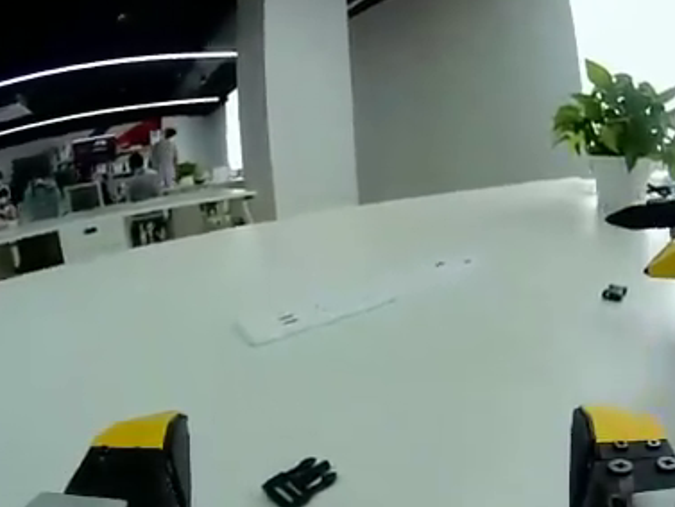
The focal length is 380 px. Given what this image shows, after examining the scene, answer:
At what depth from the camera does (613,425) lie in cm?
7.6

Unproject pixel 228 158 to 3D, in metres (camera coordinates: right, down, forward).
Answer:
(-1.505, -1.275, 4.913)

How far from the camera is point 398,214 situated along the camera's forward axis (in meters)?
0.789

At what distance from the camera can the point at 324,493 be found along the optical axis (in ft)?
0.469

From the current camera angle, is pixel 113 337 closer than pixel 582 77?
Yes

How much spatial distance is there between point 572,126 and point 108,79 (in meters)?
5.645

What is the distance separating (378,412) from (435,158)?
2963mm

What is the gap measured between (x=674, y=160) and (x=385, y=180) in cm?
293.2

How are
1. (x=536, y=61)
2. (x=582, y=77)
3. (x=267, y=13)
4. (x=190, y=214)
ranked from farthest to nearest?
(x=190, y=214) → (x=267, y=13) → (x=536, y=61) → (x=582, y=77)

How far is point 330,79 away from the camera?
254.6 centimetres

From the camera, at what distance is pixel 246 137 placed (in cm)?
261.9

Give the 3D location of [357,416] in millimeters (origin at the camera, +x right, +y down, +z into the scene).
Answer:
(10, 90, 195)

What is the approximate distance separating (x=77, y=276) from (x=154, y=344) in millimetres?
373

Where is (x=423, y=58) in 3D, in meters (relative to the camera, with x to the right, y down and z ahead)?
(0.691, -1.624, 2.797)

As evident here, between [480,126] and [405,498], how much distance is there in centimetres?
276.9

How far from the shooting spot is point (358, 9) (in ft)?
10.799

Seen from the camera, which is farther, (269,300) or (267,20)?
(267,20)

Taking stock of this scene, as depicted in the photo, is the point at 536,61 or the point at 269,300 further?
the point at 536,61

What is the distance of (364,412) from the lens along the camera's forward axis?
198mm

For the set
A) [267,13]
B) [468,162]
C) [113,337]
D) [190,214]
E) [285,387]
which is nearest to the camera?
[285,387]

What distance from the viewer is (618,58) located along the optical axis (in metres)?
1.566

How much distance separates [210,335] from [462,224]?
18.66 inches

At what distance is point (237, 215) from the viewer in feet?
9.255
